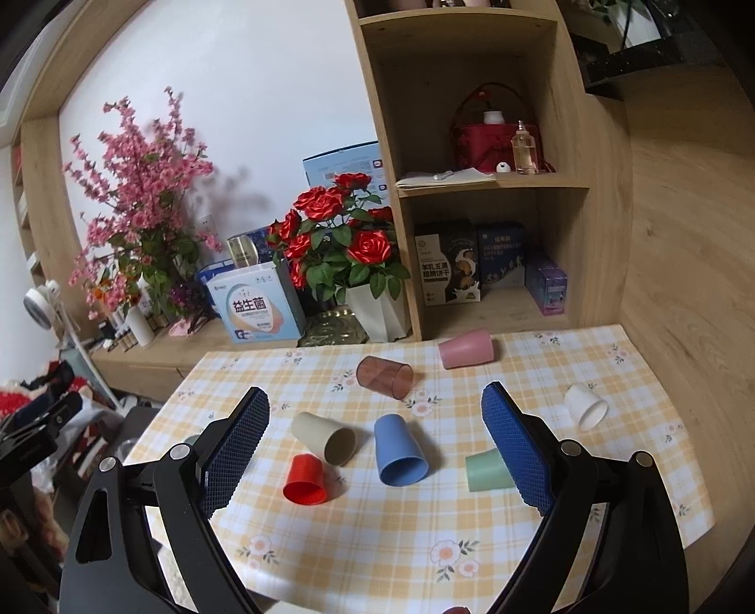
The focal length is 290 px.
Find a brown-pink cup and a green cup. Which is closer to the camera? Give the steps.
Brown-pink cup: pixel (470, 348), depth: about 55.5 cm
Green cup: pixel (486, 470), depth: about 32.1 cm
Compare the depths: 32.1 < 55.5
Closer to the camera: green cup
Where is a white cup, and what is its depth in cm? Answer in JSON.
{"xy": [585, 405], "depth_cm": 35.4}
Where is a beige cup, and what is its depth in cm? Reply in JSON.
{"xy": [329, 440], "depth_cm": 40.6}
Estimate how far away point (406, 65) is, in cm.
61.6
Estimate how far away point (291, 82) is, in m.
0.715
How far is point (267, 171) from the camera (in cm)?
90.0
